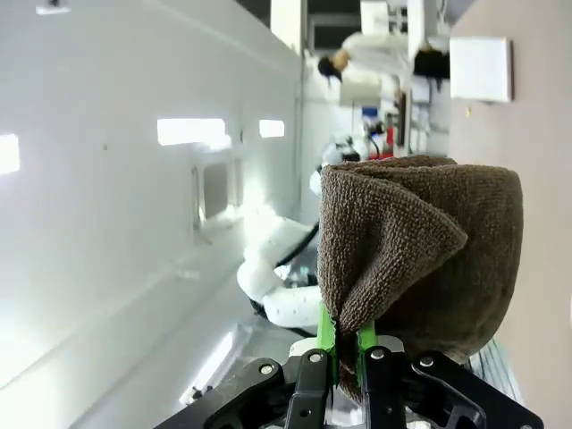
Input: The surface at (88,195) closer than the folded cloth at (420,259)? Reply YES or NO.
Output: NO
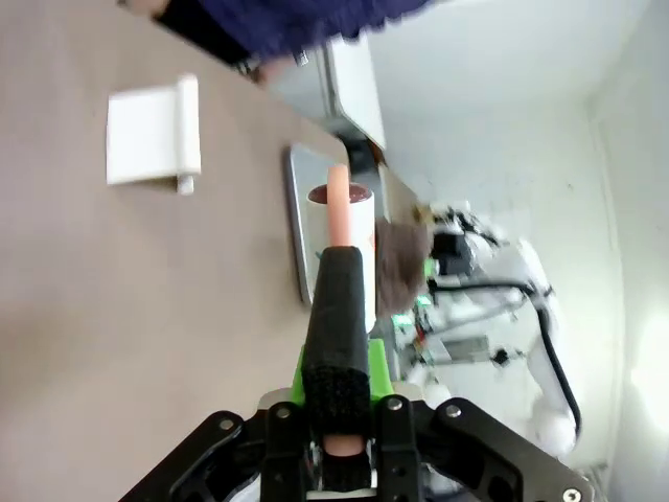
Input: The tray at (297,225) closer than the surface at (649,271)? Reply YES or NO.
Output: YES
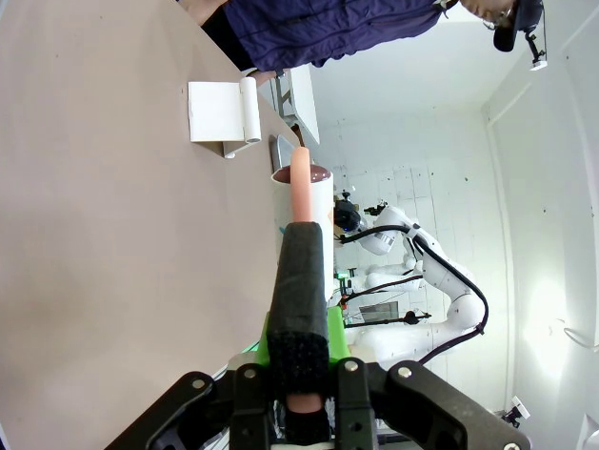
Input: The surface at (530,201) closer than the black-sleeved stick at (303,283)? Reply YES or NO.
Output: NO
